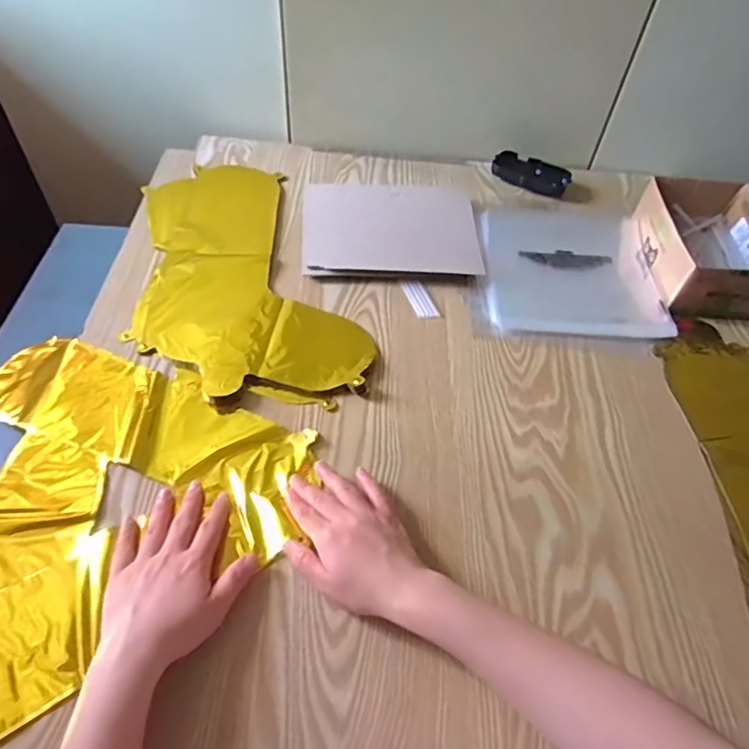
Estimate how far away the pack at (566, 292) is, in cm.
69.6
